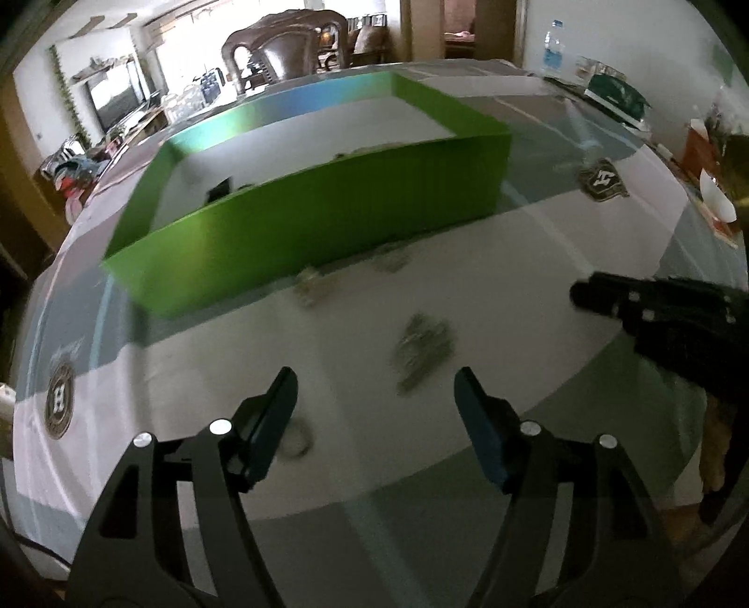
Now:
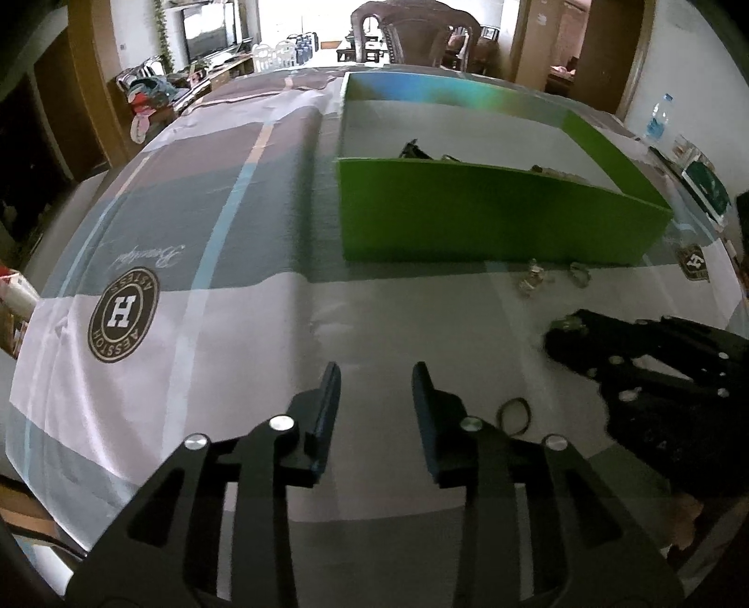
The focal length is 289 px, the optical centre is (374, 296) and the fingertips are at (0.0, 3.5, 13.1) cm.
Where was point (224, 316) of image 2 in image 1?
[104, 387]
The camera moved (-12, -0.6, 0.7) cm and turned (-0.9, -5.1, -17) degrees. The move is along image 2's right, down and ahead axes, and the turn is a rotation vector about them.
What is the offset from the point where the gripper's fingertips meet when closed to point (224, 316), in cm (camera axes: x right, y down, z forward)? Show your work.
In image 1: (104, 387)
Lens distortion: too large to triangulate
Depth by eye ≈ 15.2 cm
Right of the camera ≈ -8.7 cm
Down from the camera ≈ 1.2 cm
From the fingertips = (right, down, depth) - fingertips = (-8.7, 1.2, 15.2) - (0.0, 3.5, 13.1) = (-8.7, -2.3, 2.1) cm
Is that point where the fingertips would close? no
